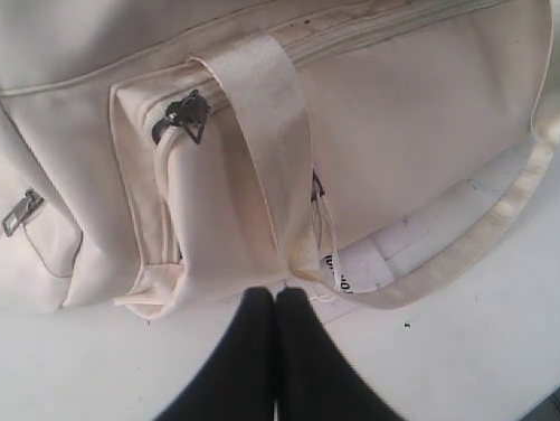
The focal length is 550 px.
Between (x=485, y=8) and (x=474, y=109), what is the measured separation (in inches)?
2.36

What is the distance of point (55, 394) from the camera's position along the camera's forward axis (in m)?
0.312

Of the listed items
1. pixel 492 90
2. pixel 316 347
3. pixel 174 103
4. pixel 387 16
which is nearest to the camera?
pixel 316 347

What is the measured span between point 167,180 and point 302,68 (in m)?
0.085

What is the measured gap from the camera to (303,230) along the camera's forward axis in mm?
284

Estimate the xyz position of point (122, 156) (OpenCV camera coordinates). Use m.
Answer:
(-0.065, -0.022, 0.225)

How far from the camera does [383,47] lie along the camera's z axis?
284 millimetres

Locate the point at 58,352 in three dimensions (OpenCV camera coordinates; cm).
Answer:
(-12.8, 8.1, 32.2)

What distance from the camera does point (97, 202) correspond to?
230mm

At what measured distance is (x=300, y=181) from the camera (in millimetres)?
260

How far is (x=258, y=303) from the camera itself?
0.353ft

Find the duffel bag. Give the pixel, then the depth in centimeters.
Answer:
[402,118], 31.2 centimeters

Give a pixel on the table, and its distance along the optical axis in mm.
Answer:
[46, 409], 308 mm

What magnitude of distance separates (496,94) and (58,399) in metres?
0.321

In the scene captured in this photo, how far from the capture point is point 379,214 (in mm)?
345

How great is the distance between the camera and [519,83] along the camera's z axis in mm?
366

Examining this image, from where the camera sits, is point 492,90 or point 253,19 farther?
point 492,90

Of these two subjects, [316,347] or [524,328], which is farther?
[524,328]

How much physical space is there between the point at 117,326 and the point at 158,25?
0.198 metres
